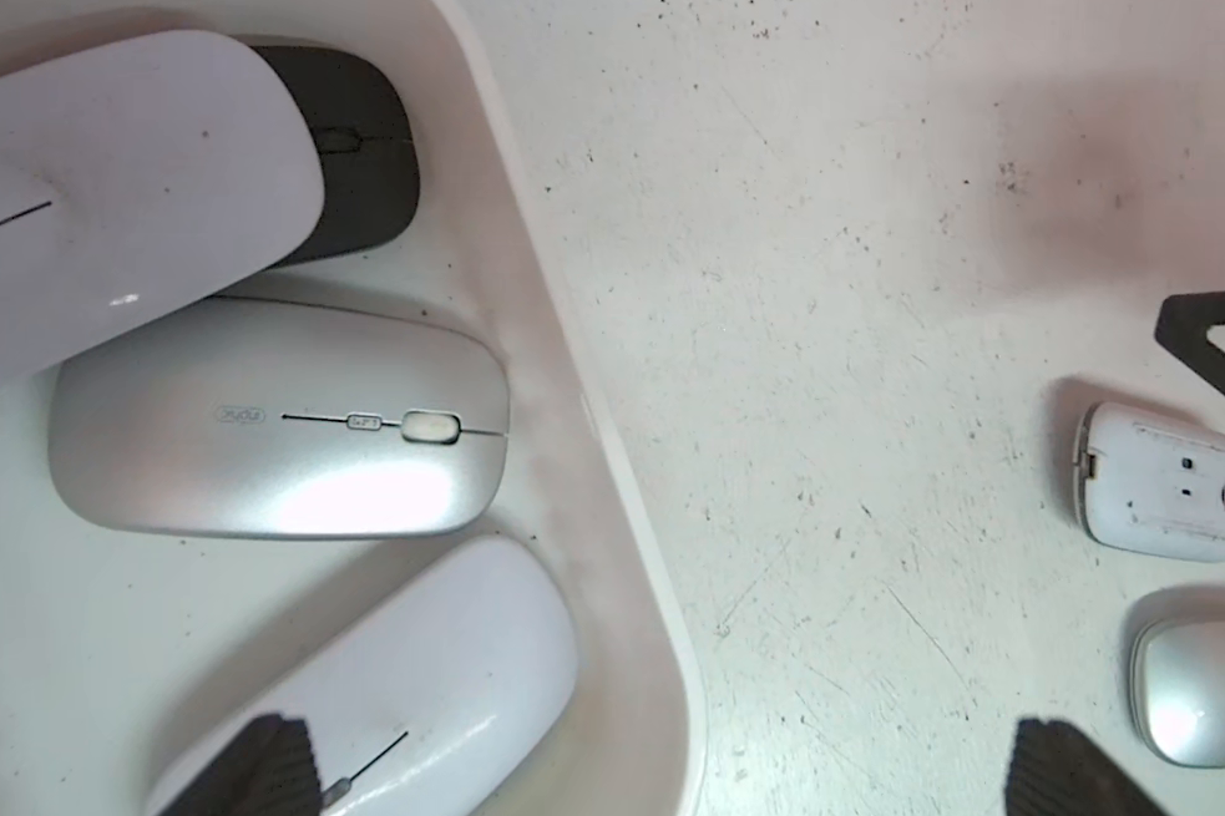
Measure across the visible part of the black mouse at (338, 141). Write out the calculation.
Real span ≈ 5.4 cm
Opposite edges: (329, 49), (350, 252)
Span in the image = √((350 - 329)² + (252 - 49)²) = 204 px
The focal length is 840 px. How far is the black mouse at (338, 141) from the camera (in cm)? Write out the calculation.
Depth = focal length · real span / span in the image = 840 · 5.4 / 204 = 22.2 cm
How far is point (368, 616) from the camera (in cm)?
22.4
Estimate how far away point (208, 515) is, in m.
0.208
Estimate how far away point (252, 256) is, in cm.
20.2
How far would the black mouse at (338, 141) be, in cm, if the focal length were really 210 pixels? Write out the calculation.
Depth = focal length · real span / span in the image = 210 · 5.4 / 204 = 5.6 cm
